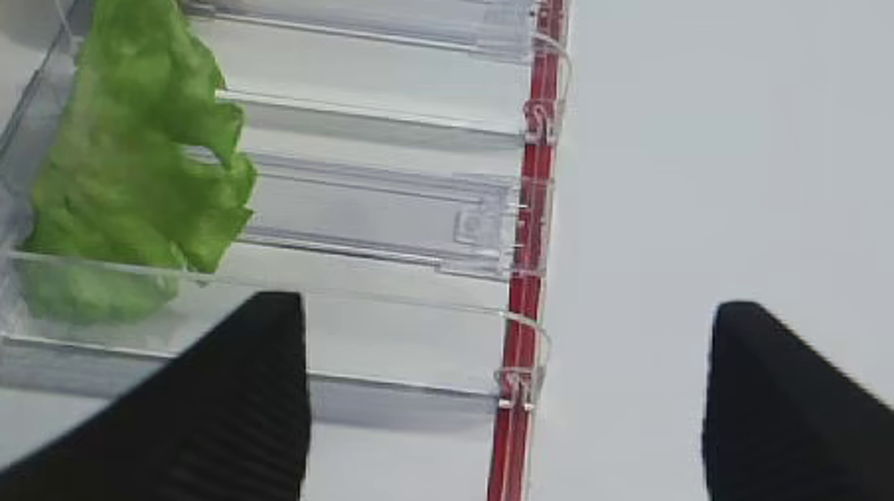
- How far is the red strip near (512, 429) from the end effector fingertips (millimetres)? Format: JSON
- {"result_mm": 183}
